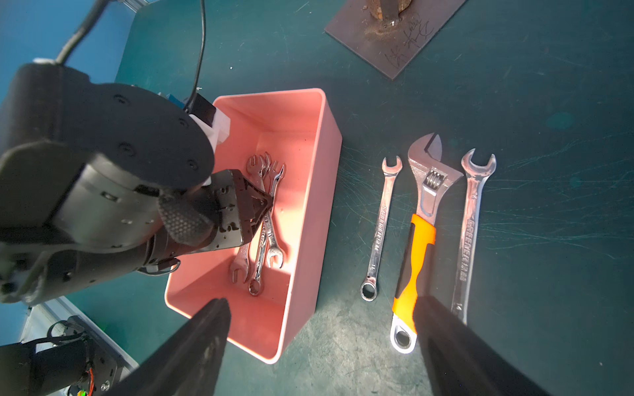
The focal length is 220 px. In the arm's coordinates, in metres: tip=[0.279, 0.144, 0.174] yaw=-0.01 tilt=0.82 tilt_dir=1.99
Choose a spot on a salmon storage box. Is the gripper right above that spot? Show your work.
Salmon storage box: at (331, 160)
Where the gripper would land: (377, 282)
Offset right in the picture ~ -0.040 m
Offset up in the picture ~ 0.126 m
Picture right, in the arm's axes = (cos(yaw), sin(yaw)) = (cos(-0.01), sin(-0.01)) = (1.000, -0.010)
Picture up, in the arm's axes = (-sin(yaw), cos(yaw)) = (0.010, 1.000)
Move = offset right * picture right + offset up * picture up = -0.040 * (1.000, -0.010) + 0.126 * (0.010, 1.000) = (-0.039, 0.126) m
Goal = tip + move = (0.279, 0.144) + (-0.039, 0.126) = (0.240, 0.270) m
Distance to move = sqrt((-0.039)**2 + 0.126**2) = 0.132 m
Lined up (within 0.02 m)? 0.132 >= 0.02, so no
